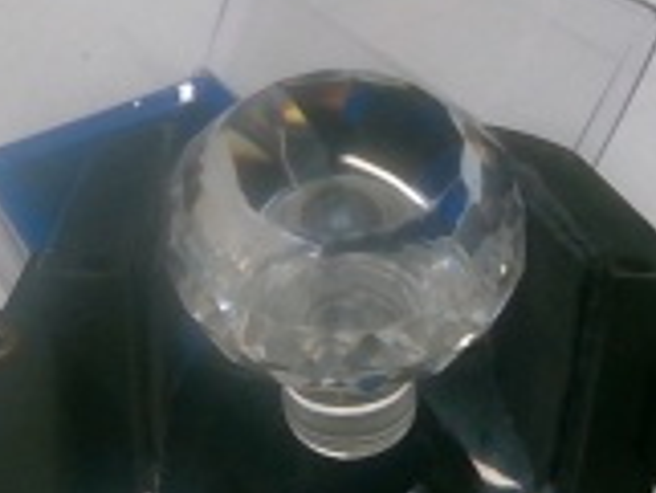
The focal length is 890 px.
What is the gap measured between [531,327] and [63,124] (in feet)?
0.805

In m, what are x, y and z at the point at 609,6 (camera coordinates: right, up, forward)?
(0.061, 0.053, 0.195)

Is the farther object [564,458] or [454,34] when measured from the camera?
[454,34]

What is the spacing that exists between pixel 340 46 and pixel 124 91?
0.097m

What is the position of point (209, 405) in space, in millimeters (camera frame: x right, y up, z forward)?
(-13, -17, 98)

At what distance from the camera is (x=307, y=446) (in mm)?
93

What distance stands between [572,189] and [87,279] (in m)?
0.048

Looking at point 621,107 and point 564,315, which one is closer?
point 564,315

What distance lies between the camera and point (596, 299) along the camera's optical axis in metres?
0.078

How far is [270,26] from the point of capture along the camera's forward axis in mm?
274

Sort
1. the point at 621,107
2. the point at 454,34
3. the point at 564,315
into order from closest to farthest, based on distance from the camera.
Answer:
the point at 564,315 < the point at 621,107 < the point at 454,34

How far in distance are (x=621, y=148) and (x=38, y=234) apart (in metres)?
0.190

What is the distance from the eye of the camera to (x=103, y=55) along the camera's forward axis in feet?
1.095

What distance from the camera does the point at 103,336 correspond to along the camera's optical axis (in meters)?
0.076

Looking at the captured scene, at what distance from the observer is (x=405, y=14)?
0.783 ft

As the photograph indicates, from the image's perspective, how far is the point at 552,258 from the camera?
0.272 ft

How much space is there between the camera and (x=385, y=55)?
0.246m
